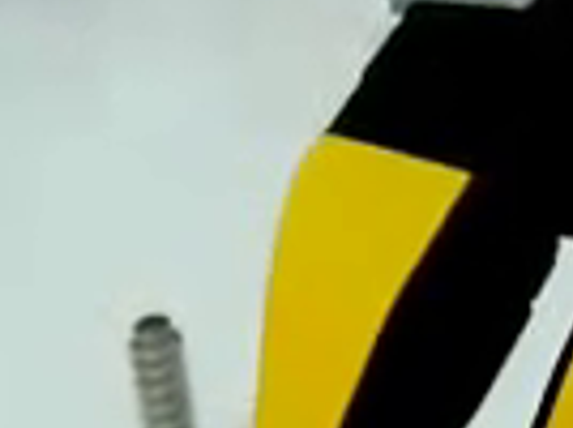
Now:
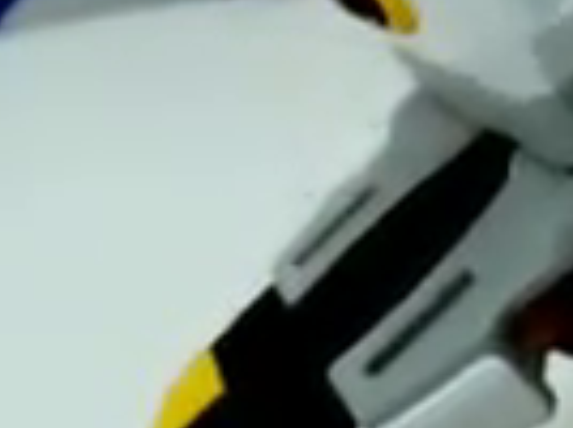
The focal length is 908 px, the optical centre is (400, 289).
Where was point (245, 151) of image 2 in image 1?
[32, 137]
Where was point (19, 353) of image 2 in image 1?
out of view
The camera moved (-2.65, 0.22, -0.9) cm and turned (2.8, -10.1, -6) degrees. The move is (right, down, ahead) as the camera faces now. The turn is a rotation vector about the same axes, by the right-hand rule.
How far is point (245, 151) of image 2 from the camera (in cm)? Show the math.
Match in image 1: (32, 137)
Lens distortion: too large to triangulate
Depth by eye ≈ 60.9 cm
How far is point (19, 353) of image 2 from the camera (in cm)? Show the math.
Match in image 1: out of view, so can't triangulate
Depth by eye ≈ 36.1 cm
